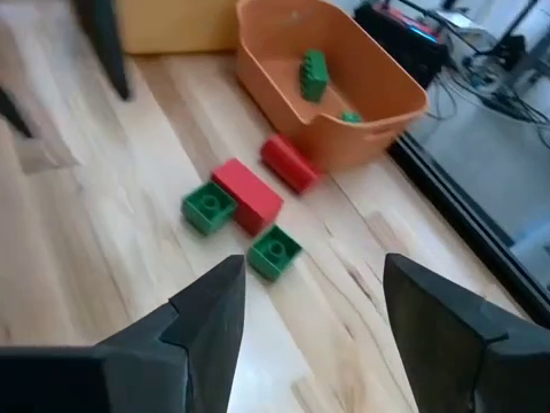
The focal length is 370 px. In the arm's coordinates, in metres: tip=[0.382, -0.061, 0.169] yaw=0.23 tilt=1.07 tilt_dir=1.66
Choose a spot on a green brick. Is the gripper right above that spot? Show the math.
Green brick: pixel (313, 67)
Where the gripper would land: (228, 403)
Error right in the image ≈ 0.062 m
Error up in the image ≈ 0.353 m
Image right, in the arm's axes = (cos(yaw), sin(yaw)) = (cos(0.23), sin(0.23)) = (0.974, 0.228)
Image up, in the arm's axes = (-sin(yaw), cos(yaw)) = (-0.228, 0.974)
Move = error right × image right + error up × image up = 0.062 × (0.974, 0.228) + 0.353 × (-0.228, 0.974) = (-0.020, 0.358) m
Goal = tip + move = (0.382, -0.061) + (-0.020, 0.358) = (0.362, 0.297) m
Length of the move = √((-0.020)² + 0.358²) = 0.359 m
Lined up (within 0.02 m)? 0.359 ≥ 0.02, so no
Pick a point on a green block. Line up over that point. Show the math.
Green block: pixel (209, 204)
Where the gripper would land: (228, 403)
Error right in the image ≈ -0.032 m
Error up in the image ≈ 0.143 m
Image right, in the arm's axes = (cos(yaw), sin(yaw)) = (cos(0.23), sin(0.23)) = (0.974, 0.228)
Image up, in the arm's axes = (-sin(yaw), cos(yaw)) = (-0.228, 0.974)
Move = error right × image right + error up × image up = -0.032 × (0.974, 0.228) + 0.143 × (-0.228, 0.974) = (-0.064, 0.132) m
Goal = tip + move = (0.382, -0.061) + (-0.064, 0.132) = (0.318, 0.071) m
Length of the move = √((-0.064)² + 0.132²) = 0.147 m
Lined up before moving (within 0.02 m)? 0.147 ≥ 0.02, so no
